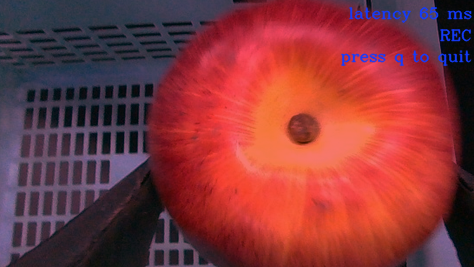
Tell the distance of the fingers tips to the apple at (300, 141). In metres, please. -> 0.029 m
